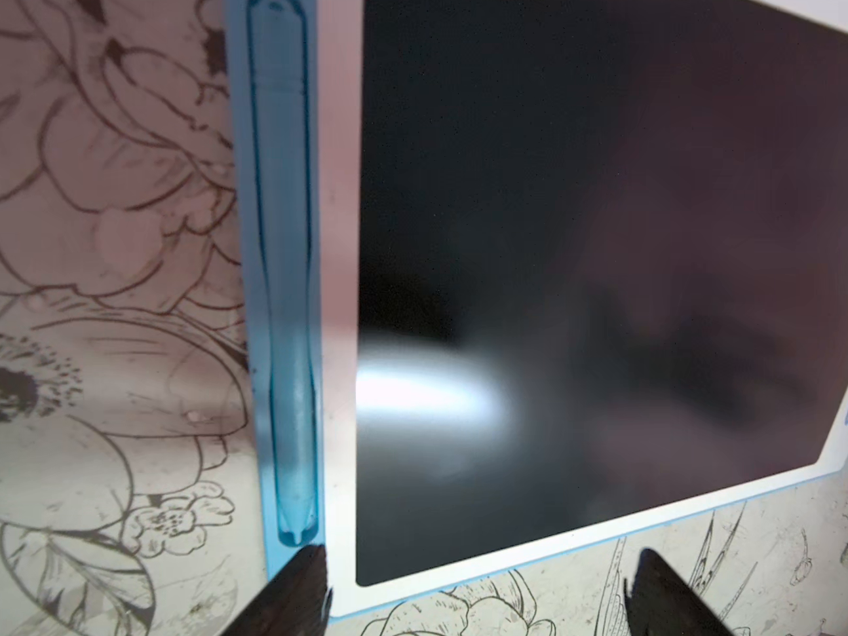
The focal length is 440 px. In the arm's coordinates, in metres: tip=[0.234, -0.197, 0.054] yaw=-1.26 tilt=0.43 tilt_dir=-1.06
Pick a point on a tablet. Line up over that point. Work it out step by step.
Tablet: at (605, 169)
Spot straight below the gripper: (422, 449)
Gap right in the image ≈ 0.055 m
Gap up in the image ≈ 0.074 m
Image right, in the arm's axes = (cos(yaw), sin(yaw)) = (cos(-1.26), sin(-1.26)) = (0.306, -0.952)
Image up, in the arm's axes = (-sin(yaw), cos(yaw)) = (0.952, 0.306)
Move = gap right * image right + gap up * image up = 0.055 * (0.306, -0.952) + 0.074 * (0.952, 0.306) = (0.087, -0.030) m
Target = tip + move = (0.234, -0.197) + (0.087, -0.030) = (0.321, -0.227) m
Distance to move = sqrt(0.087^2 + (-0.030)^2) = 0.092 m
Lined up already (within 0.02 m)? 0.092 >= 0.02, so no
